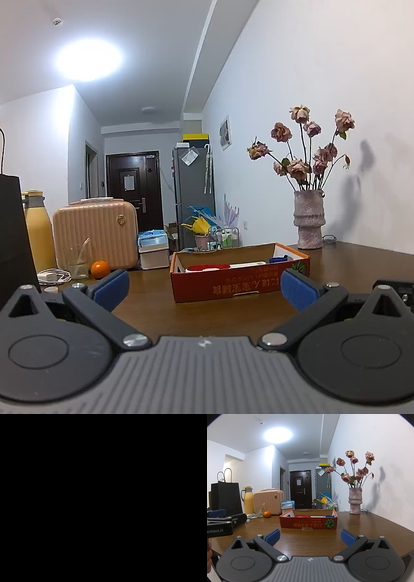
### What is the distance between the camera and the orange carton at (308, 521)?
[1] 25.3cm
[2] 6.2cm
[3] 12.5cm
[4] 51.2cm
[4]

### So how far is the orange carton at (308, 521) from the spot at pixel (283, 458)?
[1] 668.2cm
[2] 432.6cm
[2]

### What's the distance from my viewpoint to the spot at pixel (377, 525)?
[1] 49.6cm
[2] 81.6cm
[1]

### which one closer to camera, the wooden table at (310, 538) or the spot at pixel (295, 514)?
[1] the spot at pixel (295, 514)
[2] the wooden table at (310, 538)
[2]

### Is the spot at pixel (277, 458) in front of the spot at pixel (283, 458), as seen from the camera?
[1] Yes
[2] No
[1]

